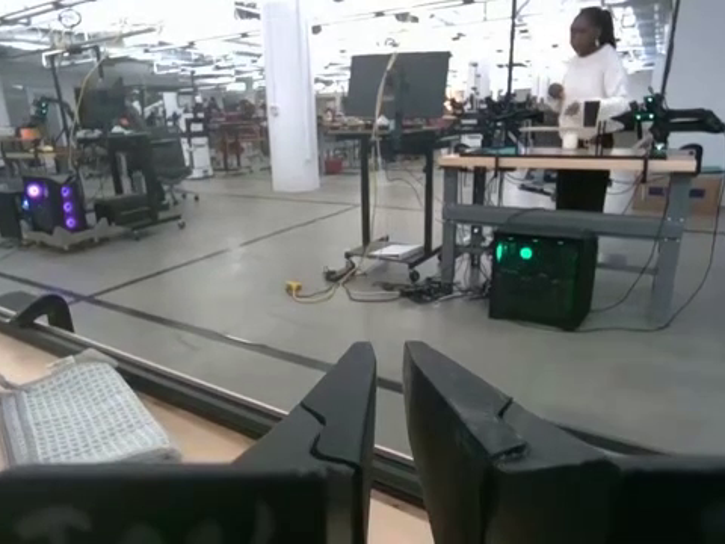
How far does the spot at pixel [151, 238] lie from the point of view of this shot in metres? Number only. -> 4.29
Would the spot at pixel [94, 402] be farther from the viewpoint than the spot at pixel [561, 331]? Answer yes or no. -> No
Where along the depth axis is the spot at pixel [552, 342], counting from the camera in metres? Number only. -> 2.51
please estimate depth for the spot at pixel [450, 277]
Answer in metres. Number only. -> 3.14
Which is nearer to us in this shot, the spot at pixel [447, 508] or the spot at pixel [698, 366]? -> spot at pixel [447, 508]
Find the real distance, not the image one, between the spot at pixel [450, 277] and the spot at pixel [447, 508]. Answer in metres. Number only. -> 3.11
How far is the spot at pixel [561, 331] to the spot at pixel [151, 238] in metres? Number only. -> 3.43
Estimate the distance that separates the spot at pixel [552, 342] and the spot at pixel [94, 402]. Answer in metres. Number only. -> 2.43
